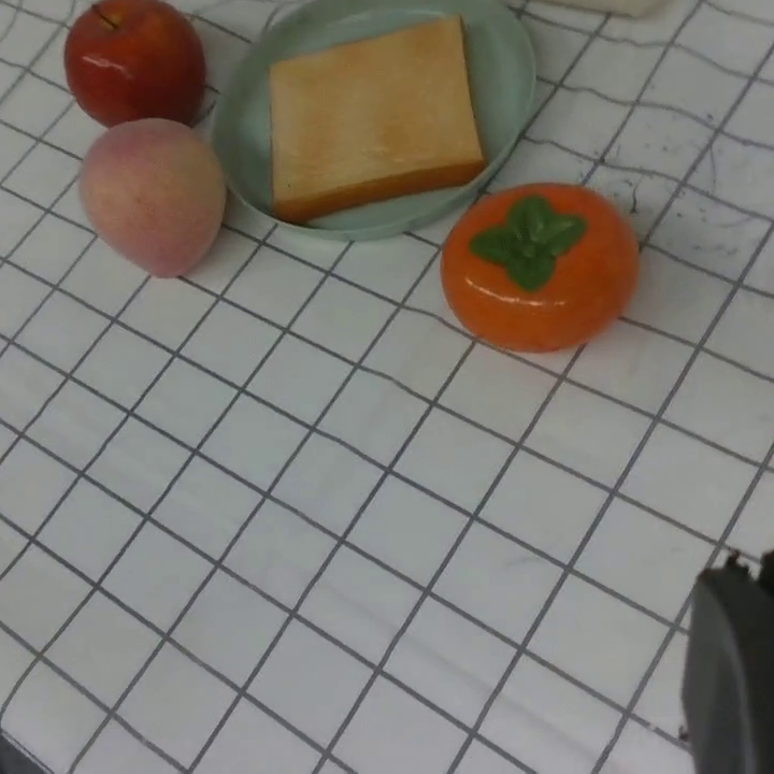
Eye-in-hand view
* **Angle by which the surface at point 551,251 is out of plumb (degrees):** 84
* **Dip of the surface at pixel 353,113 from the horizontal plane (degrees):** 4
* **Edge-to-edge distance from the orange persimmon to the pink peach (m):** 0.133
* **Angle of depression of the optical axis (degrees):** 58
